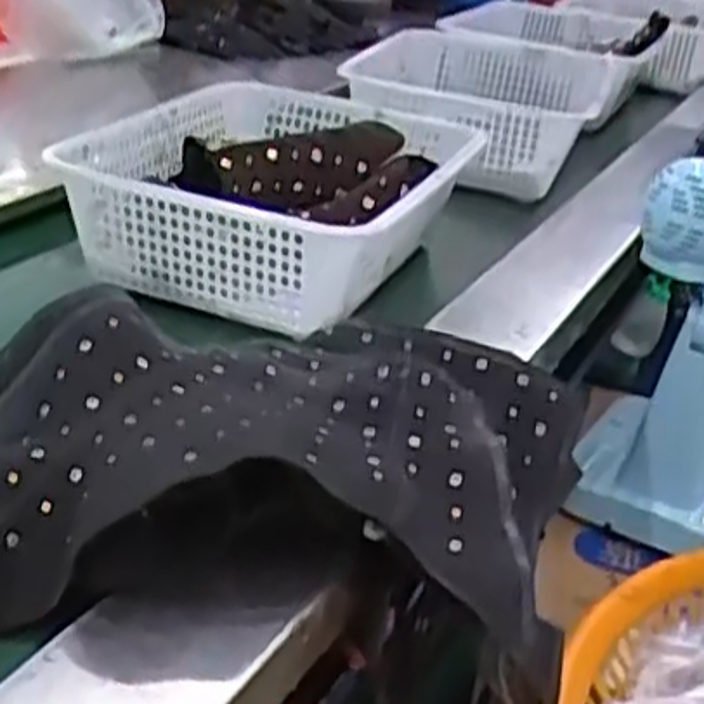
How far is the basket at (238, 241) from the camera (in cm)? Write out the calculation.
Endpoints: (40, 157), (422, 241)
True size ≈ 35.5 cm
Size in the image = √((422 - 40)² + (241 - 157)²) = 391 px
Focal length ≈ 1090 px
Depth = focal length · true size / size in the image = 1090 · 35.5 / 391 = 99.0 cm
